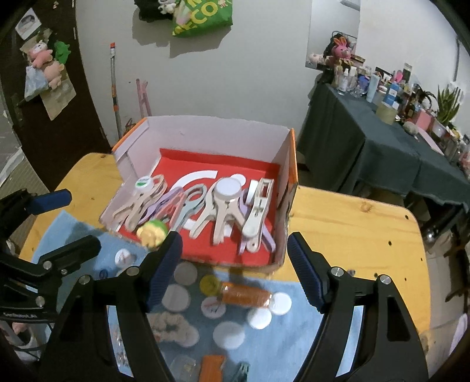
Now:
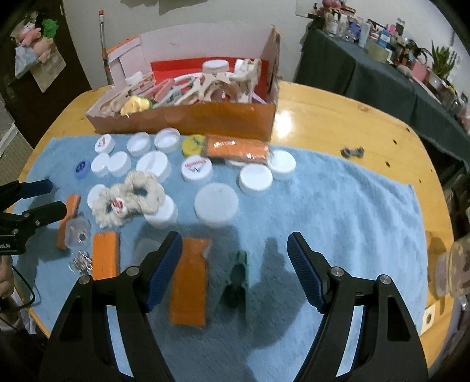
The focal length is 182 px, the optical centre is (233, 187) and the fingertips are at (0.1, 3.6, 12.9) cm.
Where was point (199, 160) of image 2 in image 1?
[215, 302]
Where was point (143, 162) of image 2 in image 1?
[168, 295]
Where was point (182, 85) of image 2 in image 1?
[195, 201]
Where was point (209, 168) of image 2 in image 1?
[223, 310]
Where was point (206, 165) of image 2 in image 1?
[221, 308]
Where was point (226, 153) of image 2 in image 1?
[237, 303]
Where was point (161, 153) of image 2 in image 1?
[183, 289]
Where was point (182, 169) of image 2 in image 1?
[202, 307]
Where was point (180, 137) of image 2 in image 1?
[197, 274]
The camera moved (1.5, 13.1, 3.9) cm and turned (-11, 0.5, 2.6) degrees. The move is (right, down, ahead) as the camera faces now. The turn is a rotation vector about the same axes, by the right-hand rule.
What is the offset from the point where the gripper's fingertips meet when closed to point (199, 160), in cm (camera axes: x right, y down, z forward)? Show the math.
Match in image 1: (215, 302)
Lens distortion: too large to triangulate
Estimated depth ≈ 17.7 cm
Right of the camera = (x - centre x) × depth / focal length = (199 - 233) × 17.7 / 182 = -3.3 cm
Down from the camera = (y - centre y) × depth / focal length = (160 - 187) × 17.7 / 182 = -2.6 cm
From the fingertips = (right, down, depth) - fingertips = (-3.3, -2.6, 17.7) - (0.1, 3.6, 12.9) = (-3.4, -6.2, 4.8) cm
Would the fingertips close on that exact spot? no
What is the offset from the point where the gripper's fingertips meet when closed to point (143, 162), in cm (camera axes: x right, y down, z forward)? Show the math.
Match in image 1: (168, 295)
Lens distortion: too large to triangulate
Estimated depth ≈ 18.0 cm
Right of the camera ≈ -9.8 cm
Down from the camera ≈ -2.7 cm
From the fingertips = (right, down, depth) - fingertips = (-9.8, -2.7, 18.0) - (0.1, 3.6, 12.9) = (-9.9, -6.3, 5.1) cm
Would the fingertips close on that exact spot? no
